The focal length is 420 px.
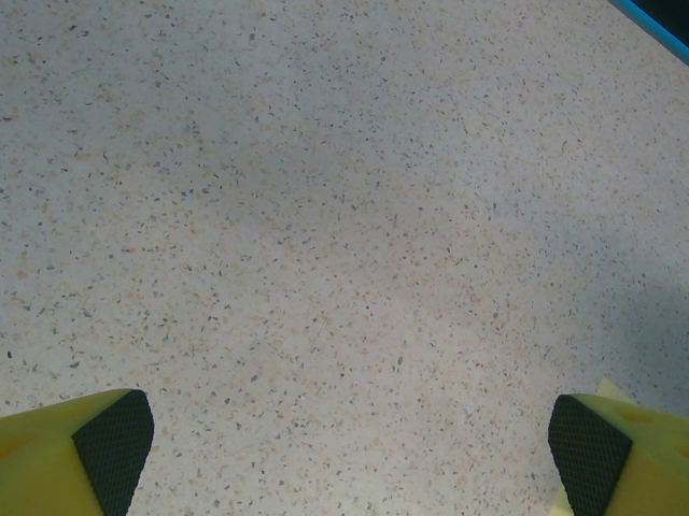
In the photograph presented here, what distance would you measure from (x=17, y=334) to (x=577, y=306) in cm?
37.6

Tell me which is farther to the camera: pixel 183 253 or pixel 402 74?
pixel 402 74

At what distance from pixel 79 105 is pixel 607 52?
17.77 inches

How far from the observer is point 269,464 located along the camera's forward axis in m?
0.238

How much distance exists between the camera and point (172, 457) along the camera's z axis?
22.1 cm

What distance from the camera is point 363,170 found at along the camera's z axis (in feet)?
0.941

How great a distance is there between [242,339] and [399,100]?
201 millimetres

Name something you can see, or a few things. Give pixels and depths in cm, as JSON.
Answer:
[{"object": "tabletop", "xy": [323, 215], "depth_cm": 27.2}]

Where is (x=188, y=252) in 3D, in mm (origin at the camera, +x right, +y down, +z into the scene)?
(-89, -3, 239)

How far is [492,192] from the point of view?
0.325m

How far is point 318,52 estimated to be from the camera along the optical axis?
0.943ft

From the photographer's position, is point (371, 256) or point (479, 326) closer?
point (371, 256)

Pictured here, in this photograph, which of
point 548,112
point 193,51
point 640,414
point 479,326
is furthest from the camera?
point 548,112

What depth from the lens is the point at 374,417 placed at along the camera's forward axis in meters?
0.264

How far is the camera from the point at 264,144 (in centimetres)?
26.4

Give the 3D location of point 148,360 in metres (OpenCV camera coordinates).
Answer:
(-0.105, 0.056, 0.224)

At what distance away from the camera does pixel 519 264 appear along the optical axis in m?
0.324

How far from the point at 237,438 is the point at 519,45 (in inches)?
14.80
